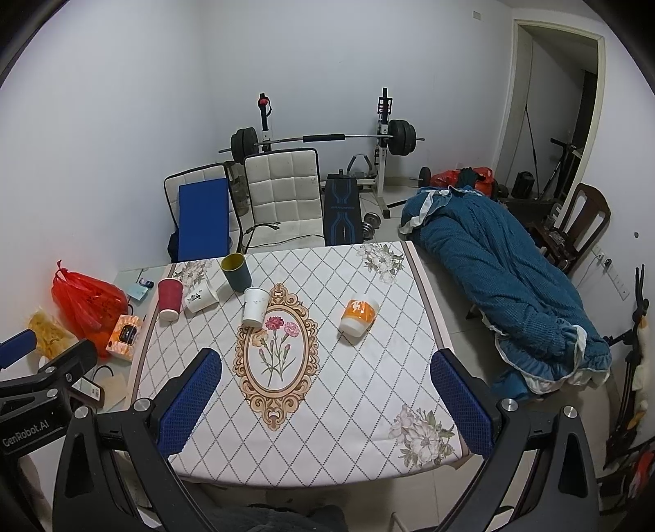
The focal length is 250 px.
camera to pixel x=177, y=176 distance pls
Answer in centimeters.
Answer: 116.8 cm
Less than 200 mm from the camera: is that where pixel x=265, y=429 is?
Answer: no
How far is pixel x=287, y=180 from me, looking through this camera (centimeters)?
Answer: 130.4 cm
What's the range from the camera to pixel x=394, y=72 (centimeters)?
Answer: 162.4 cm
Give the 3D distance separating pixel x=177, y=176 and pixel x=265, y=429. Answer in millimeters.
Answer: 1346 mm
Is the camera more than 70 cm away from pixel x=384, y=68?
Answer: yes
